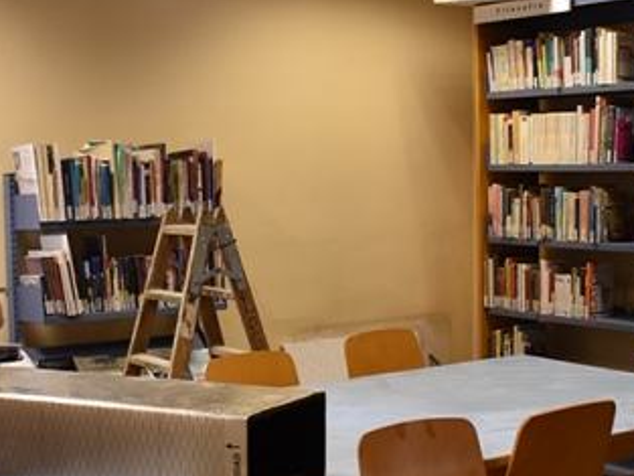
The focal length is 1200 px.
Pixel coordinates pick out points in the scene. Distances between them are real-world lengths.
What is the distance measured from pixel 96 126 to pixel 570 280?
7.68ft

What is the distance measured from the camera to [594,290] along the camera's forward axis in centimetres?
568

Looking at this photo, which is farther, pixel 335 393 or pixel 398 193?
pixel 398 193

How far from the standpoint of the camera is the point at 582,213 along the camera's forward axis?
568 cm

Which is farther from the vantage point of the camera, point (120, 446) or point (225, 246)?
point (225, 246)

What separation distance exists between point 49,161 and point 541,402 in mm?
2192

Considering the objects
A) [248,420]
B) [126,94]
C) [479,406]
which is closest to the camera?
[248,420]

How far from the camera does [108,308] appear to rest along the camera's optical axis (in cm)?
497

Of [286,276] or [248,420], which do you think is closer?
[248,420]

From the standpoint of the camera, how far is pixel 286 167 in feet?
19.6

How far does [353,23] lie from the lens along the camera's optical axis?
20.2ft

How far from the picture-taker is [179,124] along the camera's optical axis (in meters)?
5.60

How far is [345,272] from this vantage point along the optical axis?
618cm

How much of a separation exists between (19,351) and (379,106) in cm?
256

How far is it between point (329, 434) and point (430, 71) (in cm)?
350

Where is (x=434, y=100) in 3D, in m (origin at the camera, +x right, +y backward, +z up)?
(0.64, -6.53, 0.75)

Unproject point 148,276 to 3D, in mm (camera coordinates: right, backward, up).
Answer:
(-682, -4875, -156)

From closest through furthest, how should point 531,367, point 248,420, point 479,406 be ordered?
point 248,420, point 479,406, point 531,367

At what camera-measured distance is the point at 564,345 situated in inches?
249

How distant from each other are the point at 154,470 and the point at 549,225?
12.1 feet

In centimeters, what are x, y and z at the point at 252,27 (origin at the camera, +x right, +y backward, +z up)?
(-31, -582, 102)

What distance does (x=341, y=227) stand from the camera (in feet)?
20.2

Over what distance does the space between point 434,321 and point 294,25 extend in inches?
70.3
